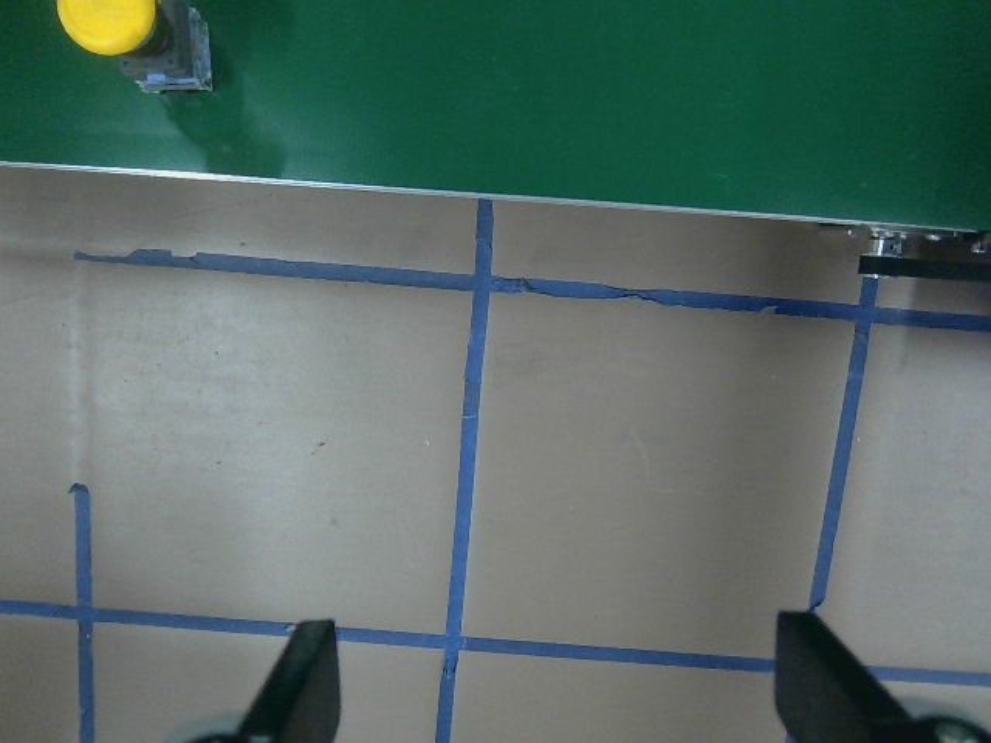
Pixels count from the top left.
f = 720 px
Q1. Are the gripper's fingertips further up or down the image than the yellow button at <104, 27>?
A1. Down

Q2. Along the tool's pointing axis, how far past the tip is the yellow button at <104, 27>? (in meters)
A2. 0.156 meters

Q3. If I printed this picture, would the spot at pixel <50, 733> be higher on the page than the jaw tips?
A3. No

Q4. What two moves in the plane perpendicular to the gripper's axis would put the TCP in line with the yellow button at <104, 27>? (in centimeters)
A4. Left 17.5 centimeters and up 18.4 centimeters

